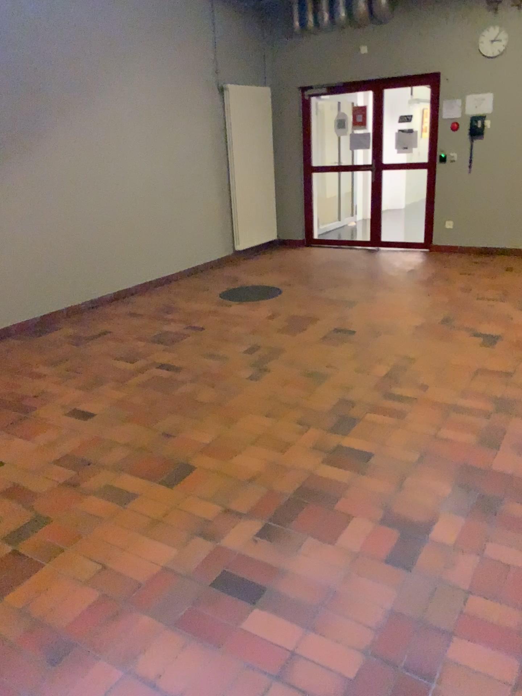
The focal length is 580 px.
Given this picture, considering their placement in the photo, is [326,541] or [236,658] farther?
[326,541]

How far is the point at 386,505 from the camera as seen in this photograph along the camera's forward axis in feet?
8.08

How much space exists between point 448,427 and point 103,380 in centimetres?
227

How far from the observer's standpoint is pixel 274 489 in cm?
262

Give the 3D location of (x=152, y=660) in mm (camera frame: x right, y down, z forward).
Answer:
(-331, 987, 1775)

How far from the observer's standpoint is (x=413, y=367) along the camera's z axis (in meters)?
3.89

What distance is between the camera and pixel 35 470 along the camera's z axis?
2.88 metres

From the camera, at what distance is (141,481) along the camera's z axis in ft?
8.96

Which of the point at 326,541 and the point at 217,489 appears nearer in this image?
the point at 326,541

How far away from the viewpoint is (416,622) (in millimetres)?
1863

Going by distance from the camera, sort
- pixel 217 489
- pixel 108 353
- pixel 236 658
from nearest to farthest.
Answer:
pixel 236 658 → pixel 217 489 → pixel 108 353

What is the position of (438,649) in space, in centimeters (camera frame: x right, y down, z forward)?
(55, 95, 177)

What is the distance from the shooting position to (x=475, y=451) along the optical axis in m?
2.83

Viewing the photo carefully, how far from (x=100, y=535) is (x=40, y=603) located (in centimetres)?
38

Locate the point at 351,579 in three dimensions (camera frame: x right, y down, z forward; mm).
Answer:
(325, 853, 2059)

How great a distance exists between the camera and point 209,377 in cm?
390

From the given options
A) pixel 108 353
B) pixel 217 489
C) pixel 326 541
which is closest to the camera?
pixel 326 541

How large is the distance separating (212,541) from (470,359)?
95.8 inches

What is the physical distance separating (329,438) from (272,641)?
1351 millimetres

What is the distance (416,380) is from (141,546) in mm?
2100

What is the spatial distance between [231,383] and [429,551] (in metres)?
1.90

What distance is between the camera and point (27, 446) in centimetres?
312

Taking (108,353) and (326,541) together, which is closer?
(326,541)
